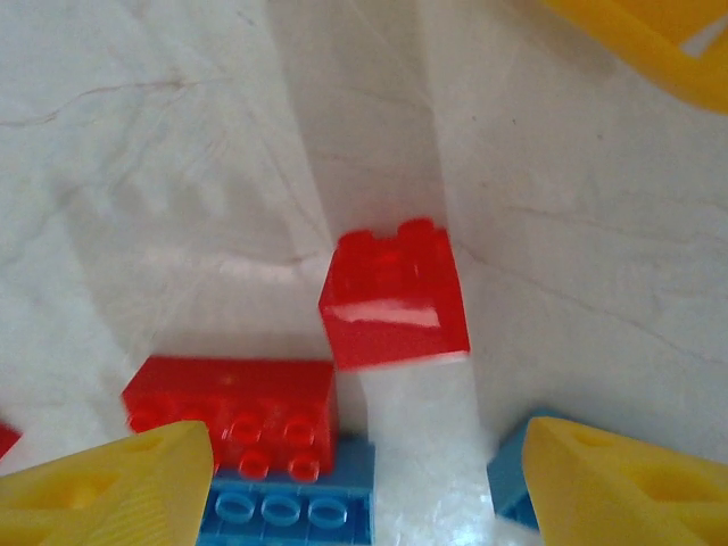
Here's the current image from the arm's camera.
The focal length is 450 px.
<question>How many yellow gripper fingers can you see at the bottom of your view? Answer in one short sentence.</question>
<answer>I can see two yellow gripper fingers.</answer>
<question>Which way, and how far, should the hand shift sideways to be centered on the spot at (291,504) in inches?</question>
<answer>0.9 inches left</answer>
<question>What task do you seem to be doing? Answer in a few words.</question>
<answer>Picking up toy building bricks.</answer>
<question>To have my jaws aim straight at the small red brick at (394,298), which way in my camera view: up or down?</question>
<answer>up</answer>
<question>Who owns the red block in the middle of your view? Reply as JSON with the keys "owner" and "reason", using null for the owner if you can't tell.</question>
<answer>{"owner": null, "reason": "The photo doesn't show who owns the block."}</answer>
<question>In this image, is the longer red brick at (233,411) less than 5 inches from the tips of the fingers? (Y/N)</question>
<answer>Y</answer>
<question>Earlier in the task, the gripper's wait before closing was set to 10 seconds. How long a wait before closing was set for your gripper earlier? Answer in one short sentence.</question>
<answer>The wait was set to 10 seconds.</answer>
